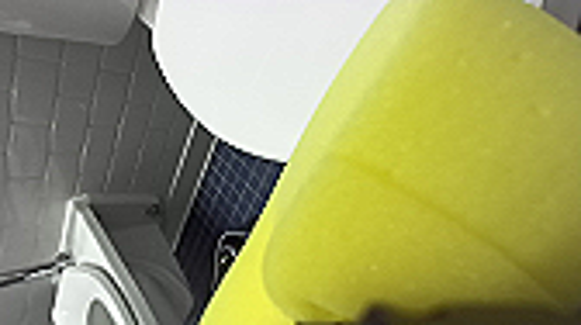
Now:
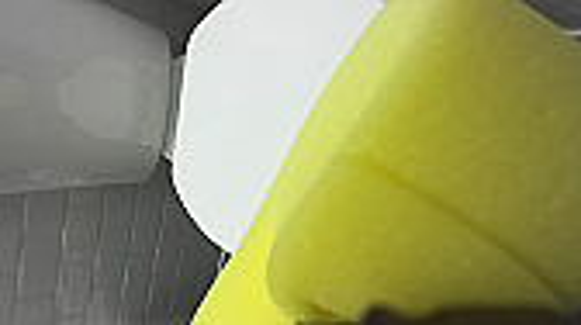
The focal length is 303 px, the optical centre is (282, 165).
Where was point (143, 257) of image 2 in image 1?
[105, 131]
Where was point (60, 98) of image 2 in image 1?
out of view
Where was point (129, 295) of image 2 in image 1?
[89, 167]
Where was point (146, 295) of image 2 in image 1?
[108, 170]
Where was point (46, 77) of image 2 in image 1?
out of view
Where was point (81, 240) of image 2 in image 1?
[34, 101]
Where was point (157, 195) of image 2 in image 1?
[126, 63]
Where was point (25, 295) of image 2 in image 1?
out of view
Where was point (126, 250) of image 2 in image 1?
[86, 121]
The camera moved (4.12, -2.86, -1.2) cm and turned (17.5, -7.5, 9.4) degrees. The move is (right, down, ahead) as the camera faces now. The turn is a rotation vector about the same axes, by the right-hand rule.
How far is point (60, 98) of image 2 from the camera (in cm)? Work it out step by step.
Match in image 1: out of view, so can't triangulate
Estimated depth: about 50.5 cm
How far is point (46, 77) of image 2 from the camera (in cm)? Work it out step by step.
Match in image 1: out of view, so can't triangulate
Estimated depth: about 48.8 cm
